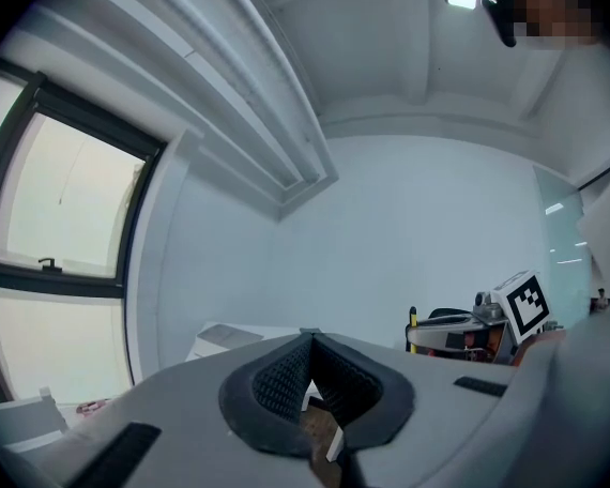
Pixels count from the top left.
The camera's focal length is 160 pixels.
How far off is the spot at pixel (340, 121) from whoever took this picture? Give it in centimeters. 158.4 cm
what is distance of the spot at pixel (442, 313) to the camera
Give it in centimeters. 66.3 cm
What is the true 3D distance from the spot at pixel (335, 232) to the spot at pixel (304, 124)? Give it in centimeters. 78.9 cm
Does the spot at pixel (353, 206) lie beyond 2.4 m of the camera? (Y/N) N
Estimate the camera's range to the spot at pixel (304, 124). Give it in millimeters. 843 mm
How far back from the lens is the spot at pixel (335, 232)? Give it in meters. 1.267 m
